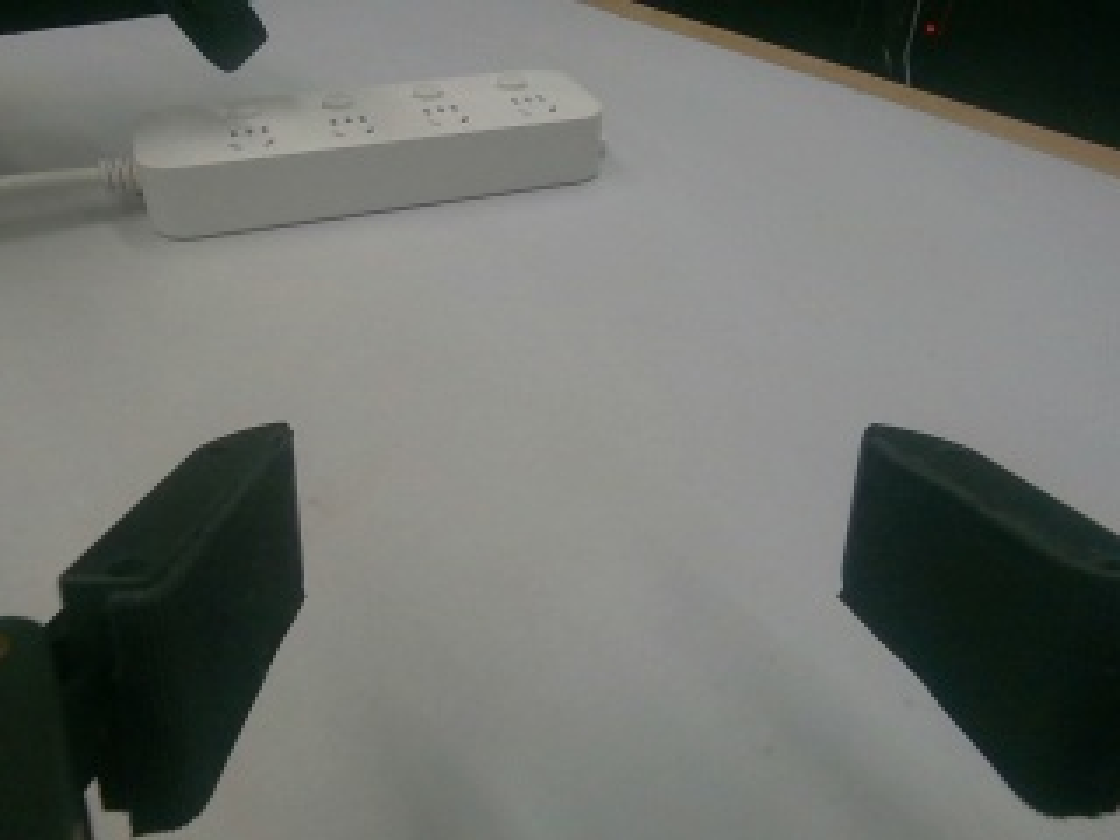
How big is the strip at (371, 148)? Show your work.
Real size ≈ 19.2 cm
Edge pixels: (139, 182), (599, 116)
Apparent size = sqrt((599 - 139)^2 + (182 - 116)^2) = 465 px
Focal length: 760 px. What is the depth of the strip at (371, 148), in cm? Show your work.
Depth = focal length * real size / apparent size = 760 * 19.2 / 465 = 31.4 cm
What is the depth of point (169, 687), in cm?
6.6
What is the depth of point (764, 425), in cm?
23.0
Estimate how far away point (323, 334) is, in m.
0.261
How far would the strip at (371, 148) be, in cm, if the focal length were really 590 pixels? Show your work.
Depth = focal length * real size / apparent size = 590 * 19.2 / 465 = 24.4 cm
